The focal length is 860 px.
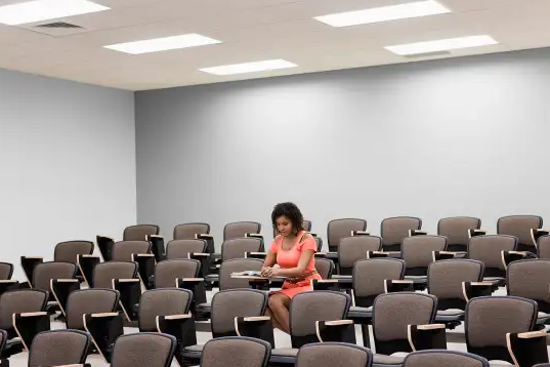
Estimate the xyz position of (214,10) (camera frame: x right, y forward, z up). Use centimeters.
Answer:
(-56, 790, 159)

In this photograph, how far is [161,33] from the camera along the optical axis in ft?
29.1

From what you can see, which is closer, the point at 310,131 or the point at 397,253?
the point at 397,253

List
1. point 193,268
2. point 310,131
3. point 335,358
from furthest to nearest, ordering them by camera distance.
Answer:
point 310,131 > point 193,268 > point 335,358

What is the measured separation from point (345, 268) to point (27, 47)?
14.3 ft

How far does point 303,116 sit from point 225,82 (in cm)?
144

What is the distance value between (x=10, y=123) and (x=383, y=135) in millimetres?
4973

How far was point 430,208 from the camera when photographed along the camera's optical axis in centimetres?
1121

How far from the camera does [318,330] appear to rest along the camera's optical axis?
5446 mm

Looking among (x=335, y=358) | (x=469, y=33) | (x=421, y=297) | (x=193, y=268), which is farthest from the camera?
(x=469, y=33)

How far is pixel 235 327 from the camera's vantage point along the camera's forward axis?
19.8ft

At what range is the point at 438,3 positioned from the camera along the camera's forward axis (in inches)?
313

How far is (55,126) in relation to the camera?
1220cm

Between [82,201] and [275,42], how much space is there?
4560 mm

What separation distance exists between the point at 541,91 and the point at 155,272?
5503 mm

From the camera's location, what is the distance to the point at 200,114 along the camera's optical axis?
1317cm

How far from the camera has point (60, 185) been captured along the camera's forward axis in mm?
12286

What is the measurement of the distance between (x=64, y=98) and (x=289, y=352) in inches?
310

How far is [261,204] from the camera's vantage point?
41.2 feet

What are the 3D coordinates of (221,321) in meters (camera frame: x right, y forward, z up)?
(-0.38, 6.16, -0.99)

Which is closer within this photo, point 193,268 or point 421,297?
point 421,297

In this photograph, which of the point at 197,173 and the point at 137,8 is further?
the point at 197,173

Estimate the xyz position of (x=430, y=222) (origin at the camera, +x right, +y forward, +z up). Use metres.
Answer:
(2.03, 11.18, -0.51)
